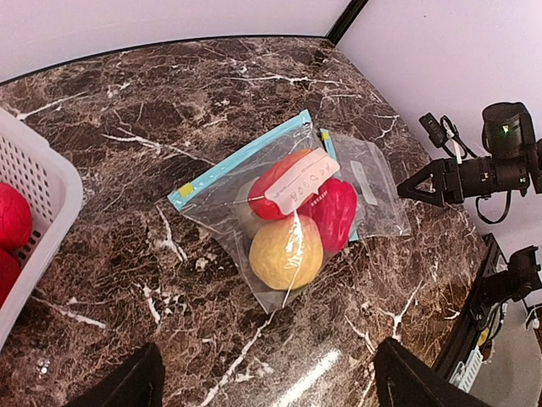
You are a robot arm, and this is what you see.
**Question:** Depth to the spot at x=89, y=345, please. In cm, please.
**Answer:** 22.1

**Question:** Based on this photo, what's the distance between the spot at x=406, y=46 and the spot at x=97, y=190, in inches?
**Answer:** 30.3

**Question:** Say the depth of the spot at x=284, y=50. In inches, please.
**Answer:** 22.9

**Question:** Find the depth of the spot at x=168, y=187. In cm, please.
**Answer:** 33.1

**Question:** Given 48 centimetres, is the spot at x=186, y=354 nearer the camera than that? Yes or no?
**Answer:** yes

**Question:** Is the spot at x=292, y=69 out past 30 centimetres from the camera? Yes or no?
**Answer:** yes

